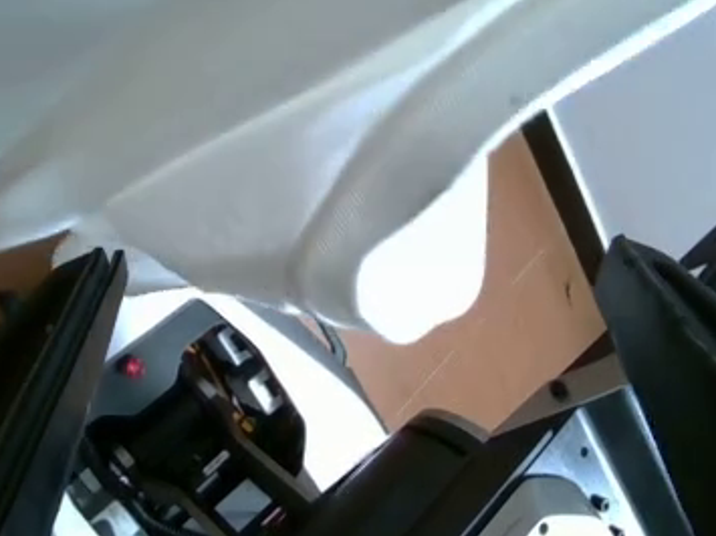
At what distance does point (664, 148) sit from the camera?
1610 mm

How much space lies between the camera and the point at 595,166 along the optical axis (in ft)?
5.757

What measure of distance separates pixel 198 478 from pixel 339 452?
277 millimetres

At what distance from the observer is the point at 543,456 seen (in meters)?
0.362

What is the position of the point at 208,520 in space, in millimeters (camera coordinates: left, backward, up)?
(211, -909, -361)

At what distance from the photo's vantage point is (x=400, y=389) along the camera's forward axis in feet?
5.018

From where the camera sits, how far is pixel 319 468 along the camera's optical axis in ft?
3.668

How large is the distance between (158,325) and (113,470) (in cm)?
23.2

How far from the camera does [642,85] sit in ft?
5.001

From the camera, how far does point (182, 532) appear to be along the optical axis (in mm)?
993

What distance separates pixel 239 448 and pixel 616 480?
66.6cm

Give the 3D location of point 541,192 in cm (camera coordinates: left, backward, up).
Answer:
(-49.2, -181.3, 20.1)

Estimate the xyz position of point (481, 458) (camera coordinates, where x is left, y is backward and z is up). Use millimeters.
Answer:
(-70, -375, -109)

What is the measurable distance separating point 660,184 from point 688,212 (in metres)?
0.104

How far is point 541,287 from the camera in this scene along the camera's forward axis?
5.955ft

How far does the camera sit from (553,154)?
1.760m

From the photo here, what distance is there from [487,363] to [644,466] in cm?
133.3

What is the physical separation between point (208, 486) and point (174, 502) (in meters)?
0.058
